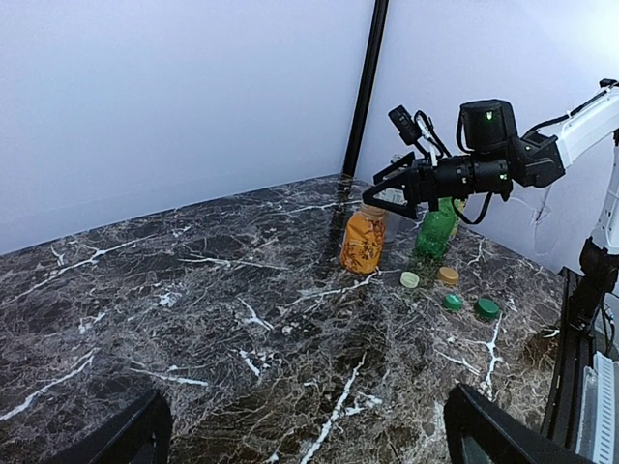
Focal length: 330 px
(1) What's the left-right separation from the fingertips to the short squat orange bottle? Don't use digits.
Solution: Right by nine centimetres.
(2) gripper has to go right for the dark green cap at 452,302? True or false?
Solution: True.
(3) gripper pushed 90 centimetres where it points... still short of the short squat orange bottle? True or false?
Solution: False.
